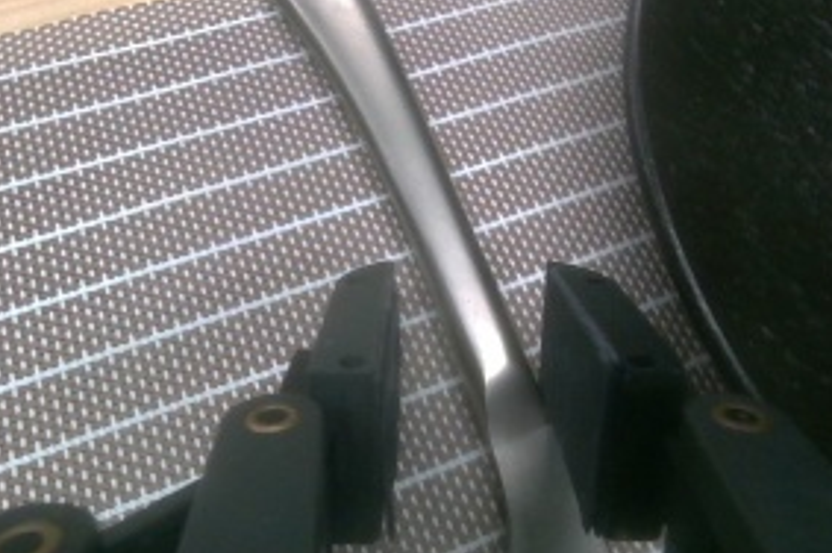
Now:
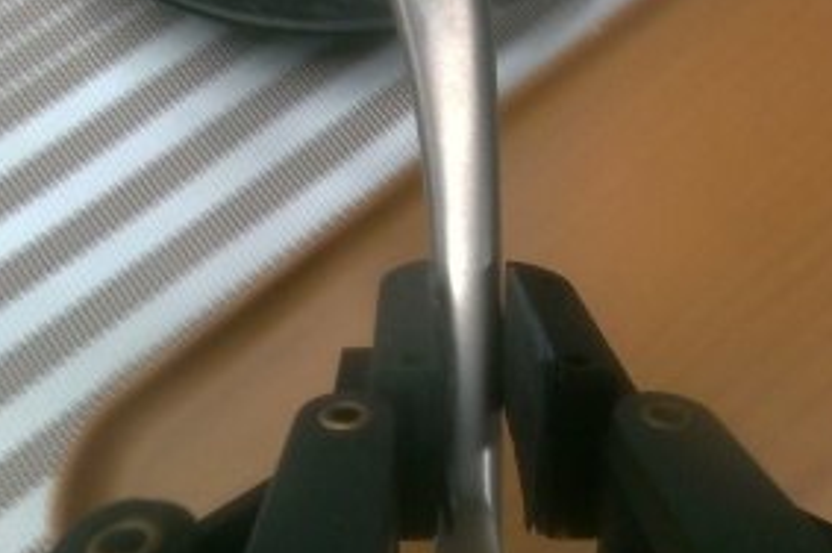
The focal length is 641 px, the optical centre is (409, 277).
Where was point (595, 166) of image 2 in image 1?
out of view
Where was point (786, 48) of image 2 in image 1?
out of view
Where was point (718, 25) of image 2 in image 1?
out of view
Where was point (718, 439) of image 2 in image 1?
on the gripper
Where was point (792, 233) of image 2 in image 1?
out of view
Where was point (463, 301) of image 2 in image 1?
moved
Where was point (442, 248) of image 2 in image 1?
moved
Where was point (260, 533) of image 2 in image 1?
on the gripper
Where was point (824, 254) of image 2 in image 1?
out of view
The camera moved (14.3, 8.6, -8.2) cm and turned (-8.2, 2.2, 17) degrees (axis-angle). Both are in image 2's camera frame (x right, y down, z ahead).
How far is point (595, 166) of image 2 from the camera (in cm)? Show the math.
Same point in image 1: out of view, so can't triangulate
Depth ~ 17.8 cm
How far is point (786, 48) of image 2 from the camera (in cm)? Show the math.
Same point in image 1: out of view, so can't triangulate
Depth ~ 19.0 cm
